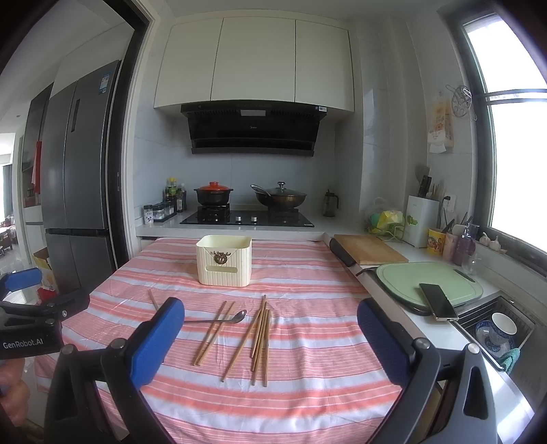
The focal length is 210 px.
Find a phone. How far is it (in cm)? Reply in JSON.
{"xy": [441, 307], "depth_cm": 35.3}
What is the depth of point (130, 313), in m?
0.428
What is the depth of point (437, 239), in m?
0.756
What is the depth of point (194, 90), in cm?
98.5
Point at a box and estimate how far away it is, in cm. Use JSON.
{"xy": [223, 256], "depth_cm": 59.0}
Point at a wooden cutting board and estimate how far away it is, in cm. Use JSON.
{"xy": [367, 248], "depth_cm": 76.6}
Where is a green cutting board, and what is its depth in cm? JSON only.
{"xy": [403, 279], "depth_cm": 51.9}
